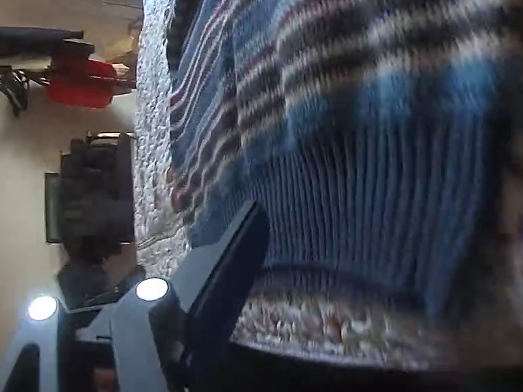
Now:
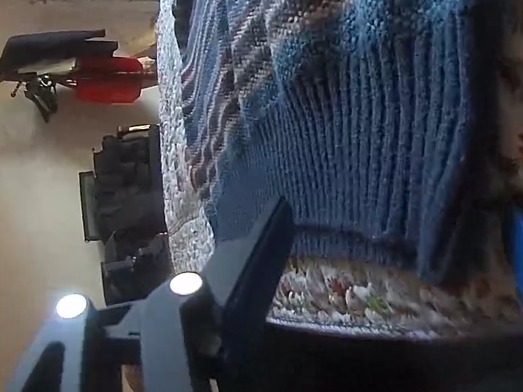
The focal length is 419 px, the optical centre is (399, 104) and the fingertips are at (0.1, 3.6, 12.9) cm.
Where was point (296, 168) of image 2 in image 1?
[301, 214]
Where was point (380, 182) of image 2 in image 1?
[392, 240]
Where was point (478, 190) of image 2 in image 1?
[477, 255]
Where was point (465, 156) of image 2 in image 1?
[472, 229]
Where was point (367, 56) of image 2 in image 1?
[388, 131]
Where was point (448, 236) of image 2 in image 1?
[452, 286]
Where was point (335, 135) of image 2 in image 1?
[348, 192]
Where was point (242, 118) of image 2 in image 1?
[242, 157]
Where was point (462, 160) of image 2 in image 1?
[470, 232]
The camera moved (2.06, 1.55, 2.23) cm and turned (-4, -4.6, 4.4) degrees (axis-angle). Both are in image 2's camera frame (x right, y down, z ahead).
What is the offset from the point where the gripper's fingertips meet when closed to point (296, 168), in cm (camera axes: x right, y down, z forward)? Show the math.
In image 1: (301, 214)
Lens distortion: small
With the camera's turn undone = (301, 214) rotated by (4, 4.6, -4.4) degrees = (344, 188)
Shift in x = 344 − 296 = 48 px
Pixels from centre = 344 − 399 = -55 px
Depth = (focal length × move right − pixels from centre × move ahead) ÷ shift = (419 × 2.06 − (-55) × 2.23) ÷ 48 = (863.14 − (-122.65)) ÷ 48 = 985.79 ÷ 48 = 20.5 cm
Right of the camera ≈ -5.2 cm
Down from the camera ≈ 3.2 cm
Offset = (right, down, depth) − fingertips = (-5.2, 3.2, 20.5) − (0.1, 3.6, 12.9) = (-5.3, -0.4, 7.6) cm
Between the fingers? no
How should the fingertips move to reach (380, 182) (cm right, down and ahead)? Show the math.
In image 1: (392, 240)
Lens distortion: small
With the camera's turn undone = (392, 240) rotated by (4, 4.6, -4.4) degrees = (435, 208)
Shift in x = 435 − 380 = 55 px
Pixels from centre = 435 − 399 = 36 px
Depth = (focal length × move right − pixels from centre × move ahead) ÷ shift = (419 × 2.06 − 36 × 2.23) ÷ 55 = (863.14 − 80.28) ÷ 55 = 782.86 ÷ 55 = 14.2 cm
Right of the camera = (x − centre x) × depth ÷ focal length = (380 − 399) × 14.2 ÷ 419 = -0.6 cm
Down from the camera = (y − centre y) × depth ÷ focal length = (182 − 104) × 14.2 ÷ 419 = 2.6 cm
Offset = (right, down, depth) − fingertips = (-0.6, 2.6, 14.2) − (0.1, 3.6, 12.9) = (-0.7, -1.0, 1.3) cm
Between the fingers? maybe
